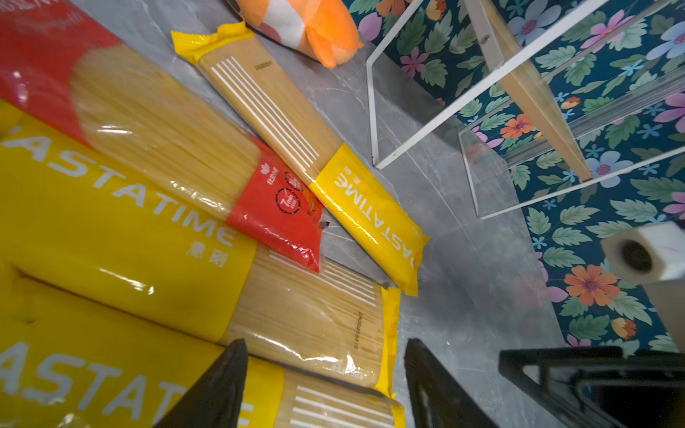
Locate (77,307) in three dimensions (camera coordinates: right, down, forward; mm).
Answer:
(-119, 40, 113)

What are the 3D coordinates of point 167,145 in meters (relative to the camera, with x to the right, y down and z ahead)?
(-0.101, -0.042, 0.150)

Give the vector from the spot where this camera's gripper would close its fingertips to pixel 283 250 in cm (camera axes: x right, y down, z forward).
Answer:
(-3.3, -2.8, 8.4)

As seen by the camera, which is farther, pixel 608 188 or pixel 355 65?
pixel 608 188

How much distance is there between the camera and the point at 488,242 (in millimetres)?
463

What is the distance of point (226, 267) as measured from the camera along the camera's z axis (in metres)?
0.152

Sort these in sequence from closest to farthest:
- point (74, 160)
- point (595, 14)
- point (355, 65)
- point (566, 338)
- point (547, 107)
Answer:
point (74, 160), point (547, 107), point (355, 65), point (595, 14), point (566, 338)

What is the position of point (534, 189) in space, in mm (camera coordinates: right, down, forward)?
(608, -76, 703)

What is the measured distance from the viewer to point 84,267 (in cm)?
11.6

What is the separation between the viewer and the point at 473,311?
0.353 metres

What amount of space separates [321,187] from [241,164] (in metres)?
0.076

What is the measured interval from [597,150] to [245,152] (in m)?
0.874

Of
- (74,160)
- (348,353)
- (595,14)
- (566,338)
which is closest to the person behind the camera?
(74,160)

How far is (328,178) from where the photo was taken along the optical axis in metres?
0.230

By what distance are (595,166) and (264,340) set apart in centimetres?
87.3

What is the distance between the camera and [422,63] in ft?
1.707

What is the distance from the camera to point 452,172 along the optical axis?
47.0cm

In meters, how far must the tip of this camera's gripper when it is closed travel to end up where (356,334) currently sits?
0.109

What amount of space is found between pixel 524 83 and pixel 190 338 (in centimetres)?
34.9

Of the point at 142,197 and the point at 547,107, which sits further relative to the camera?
the point at 547,107

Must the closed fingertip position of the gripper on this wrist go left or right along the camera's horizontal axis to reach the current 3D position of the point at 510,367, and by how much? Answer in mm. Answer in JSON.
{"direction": "right", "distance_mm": 130}

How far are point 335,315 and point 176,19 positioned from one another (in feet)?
0.944

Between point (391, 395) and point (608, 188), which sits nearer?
point (391, 395)

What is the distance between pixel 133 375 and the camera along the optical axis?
0.113 meters

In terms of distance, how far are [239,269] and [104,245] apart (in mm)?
69

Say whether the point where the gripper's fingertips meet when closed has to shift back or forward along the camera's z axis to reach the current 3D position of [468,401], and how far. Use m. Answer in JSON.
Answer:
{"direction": "back", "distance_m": 0.032}

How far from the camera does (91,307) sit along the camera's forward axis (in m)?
0.116
